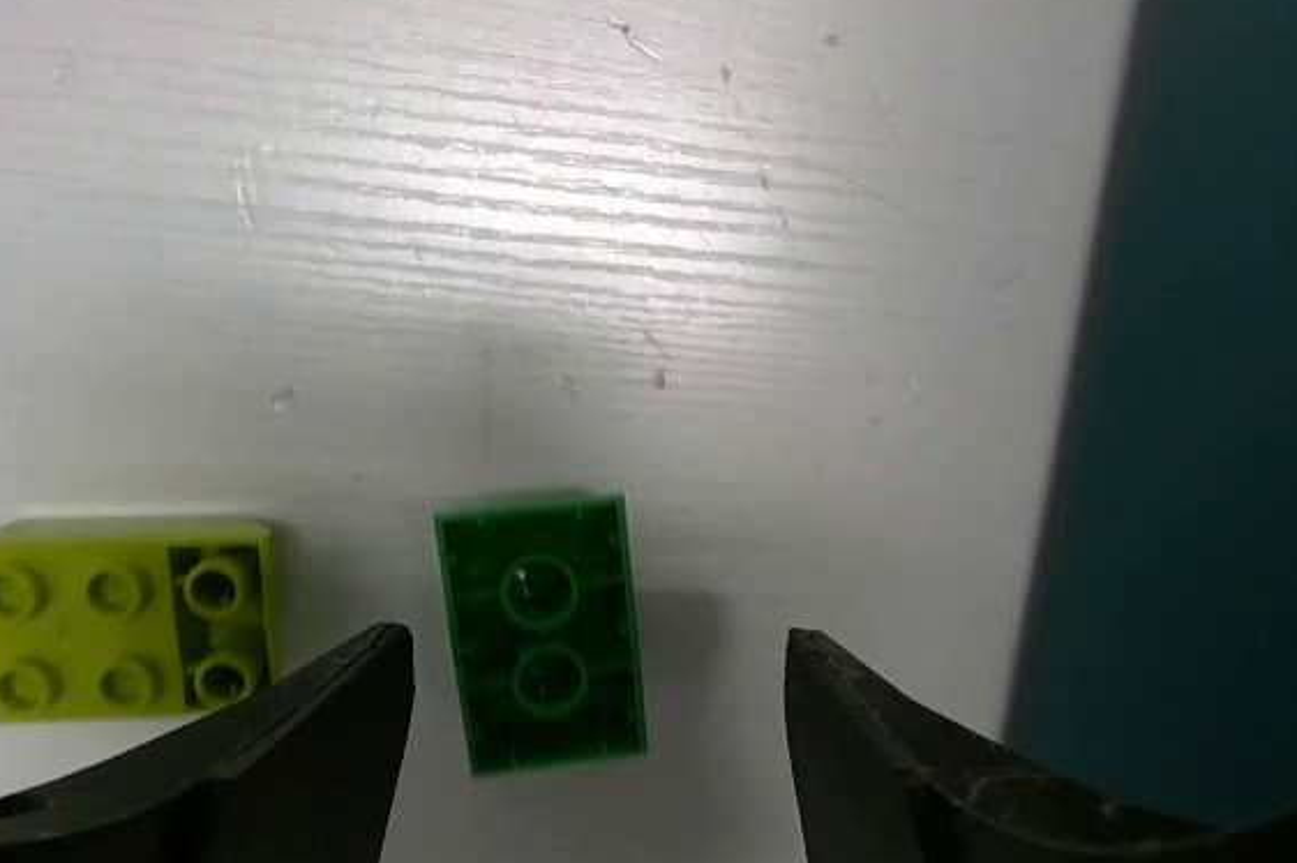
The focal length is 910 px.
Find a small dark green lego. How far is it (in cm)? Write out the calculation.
Position in the image: (538, 582)
Edge pixels: (529, 507), (563, 763)
Size in pixels = sqrt((563 - 529)^2 + (763 - 507)^2) = 258 px
True size ≈ 4.6 cm
Depth = focal length * true size / size in pixels = 910 * 4.6 / 258 = 16.2 cm
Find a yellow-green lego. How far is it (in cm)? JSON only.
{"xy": [107, 617], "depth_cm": 14.5}
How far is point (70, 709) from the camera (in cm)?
15.1
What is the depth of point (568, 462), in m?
0.170
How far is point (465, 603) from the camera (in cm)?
15.3
